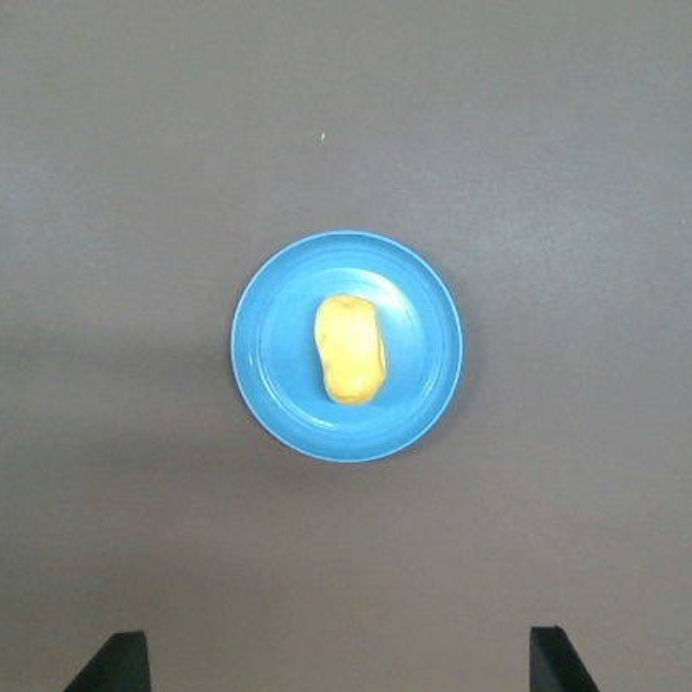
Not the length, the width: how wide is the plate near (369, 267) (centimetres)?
19.5 centimetres

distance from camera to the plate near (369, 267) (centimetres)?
54.7 centimetres

